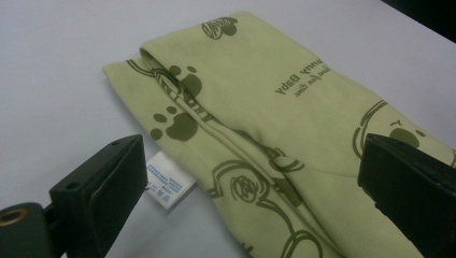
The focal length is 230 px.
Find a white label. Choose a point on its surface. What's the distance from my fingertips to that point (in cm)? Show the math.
Where the fingertips would meet: pixel (247, 144), depth: about 11.4 cm
White label: pixel (167, 186), depth: about 12.2 cm
Ahead = object depth - fingertip depth = 12.2 - 11.4 = 0.8 cm
Right of the fingertips: about -4.1 cm
Down from the fingertips: about 2.2 cm
Total distance = sqrt(ahead^2 + right^2 + down^2) = sqrt(0.8^2 + (-4.1)^2 + 2.2^2) = 4.7 cm
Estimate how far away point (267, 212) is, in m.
0.12
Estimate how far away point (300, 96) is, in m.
0.15
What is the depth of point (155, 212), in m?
0.12
